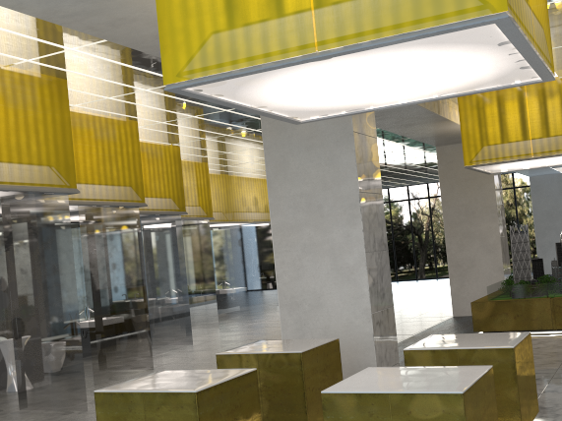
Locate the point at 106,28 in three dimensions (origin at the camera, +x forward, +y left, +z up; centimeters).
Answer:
(998, 209, 219)

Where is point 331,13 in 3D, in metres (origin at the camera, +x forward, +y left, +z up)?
(7.36, -0.41, 1.67)

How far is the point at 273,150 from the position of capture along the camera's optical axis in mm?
14783

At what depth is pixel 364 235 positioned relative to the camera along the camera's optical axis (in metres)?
14.2

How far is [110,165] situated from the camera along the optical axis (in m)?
18.5

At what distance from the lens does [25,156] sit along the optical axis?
13349 mm

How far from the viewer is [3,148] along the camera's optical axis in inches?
507

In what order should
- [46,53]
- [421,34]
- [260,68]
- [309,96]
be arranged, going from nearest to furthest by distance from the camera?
[421,34] < [260,68] < [309,96] < [46,53]

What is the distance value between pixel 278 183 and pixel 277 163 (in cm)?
34

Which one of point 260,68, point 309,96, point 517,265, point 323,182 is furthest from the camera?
point 517,265

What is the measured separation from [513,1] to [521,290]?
15364mm

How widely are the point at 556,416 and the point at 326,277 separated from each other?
423cm

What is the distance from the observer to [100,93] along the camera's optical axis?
16.2 metres

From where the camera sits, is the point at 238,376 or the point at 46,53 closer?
the point at 238,376

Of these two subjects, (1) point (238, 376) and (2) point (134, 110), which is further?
(2) point (134, 110)

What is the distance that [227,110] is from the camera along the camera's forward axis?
65.3ft

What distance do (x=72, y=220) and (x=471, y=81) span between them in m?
16.4

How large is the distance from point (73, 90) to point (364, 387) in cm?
976

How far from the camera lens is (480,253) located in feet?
89.0

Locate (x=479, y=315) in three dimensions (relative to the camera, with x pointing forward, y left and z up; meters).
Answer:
(21.61, -4.79, -2.60)

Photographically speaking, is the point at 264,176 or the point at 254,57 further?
the point at 264,176

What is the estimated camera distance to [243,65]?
302 inches

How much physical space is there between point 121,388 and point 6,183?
517 cm
